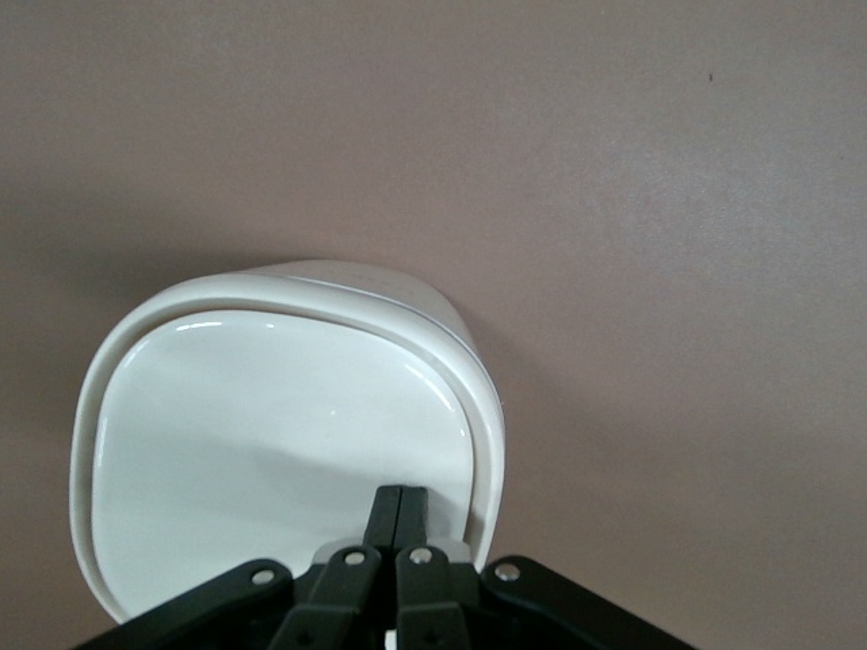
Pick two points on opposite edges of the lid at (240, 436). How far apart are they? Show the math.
Physical span ≈ 12.5 cm
Edge pixels: (72, 462), (496, 398)
Span in pixels = sqrt((496 - 72)^2 + (462 - 398)^2) = 429 px
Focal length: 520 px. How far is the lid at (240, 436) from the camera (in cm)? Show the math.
Depth = focal length * physical span / span in pixels = 520 * 12.5 / 429 = 15.2 cm
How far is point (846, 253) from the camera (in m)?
0.27
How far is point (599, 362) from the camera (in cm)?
27.7
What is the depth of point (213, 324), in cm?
13.4
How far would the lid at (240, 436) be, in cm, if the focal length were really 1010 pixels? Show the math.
Depth = focal length * physical span / span in pixels = 1010 * 12.5 / 429 = 29.4 cm
